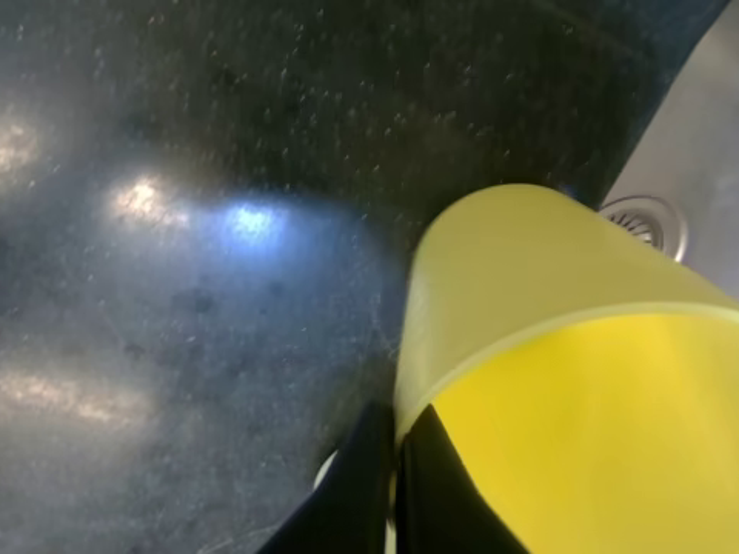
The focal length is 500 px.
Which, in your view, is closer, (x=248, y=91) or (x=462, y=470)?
(x=462, y=470)

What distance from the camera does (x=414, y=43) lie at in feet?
0.424

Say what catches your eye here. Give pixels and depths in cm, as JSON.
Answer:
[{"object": "cup", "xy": [611, 354], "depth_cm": 12.9}]

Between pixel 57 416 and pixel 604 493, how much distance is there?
0.160m

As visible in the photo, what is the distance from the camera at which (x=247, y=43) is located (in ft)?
0.396

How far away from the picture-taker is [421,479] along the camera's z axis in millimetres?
71

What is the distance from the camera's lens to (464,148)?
14.6 centimetres

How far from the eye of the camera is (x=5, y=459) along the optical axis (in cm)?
16.3

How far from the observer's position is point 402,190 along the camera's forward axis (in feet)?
0.485

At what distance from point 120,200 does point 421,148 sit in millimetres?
83

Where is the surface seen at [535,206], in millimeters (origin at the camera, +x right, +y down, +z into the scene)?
(44, -18, 131)

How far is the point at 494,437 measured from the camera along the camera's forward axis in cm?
12.9

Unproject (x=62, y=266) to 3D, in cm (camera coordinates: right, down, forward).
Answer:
(-8.3, -0.3, 13.5)

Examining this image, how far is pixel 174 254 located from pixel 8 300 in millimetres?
46

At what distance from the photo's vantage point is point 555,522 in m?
0.112

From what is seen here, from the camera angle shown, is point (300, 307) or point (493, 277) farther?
point (300, 307)

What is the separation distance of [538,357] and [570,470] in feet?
0.108

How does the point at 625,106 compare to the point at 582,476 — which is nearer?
the point at 582,476
